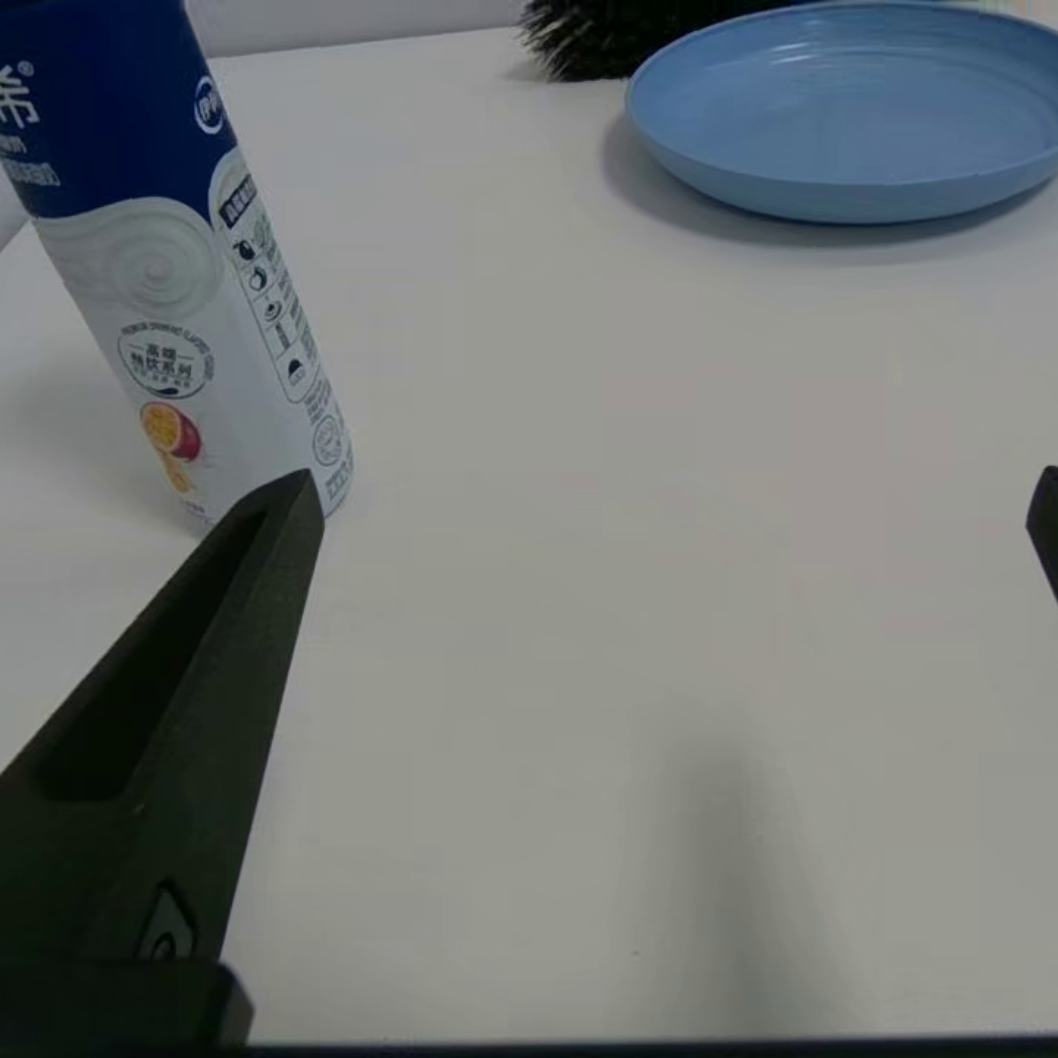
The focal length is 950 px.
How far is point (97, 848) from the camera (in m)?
0.068
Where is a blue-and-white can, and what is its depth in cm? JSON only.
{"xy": [83, 75], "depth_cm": 17.9}
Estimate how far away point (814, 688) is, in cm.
21.6
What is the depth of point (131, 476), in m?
0.298
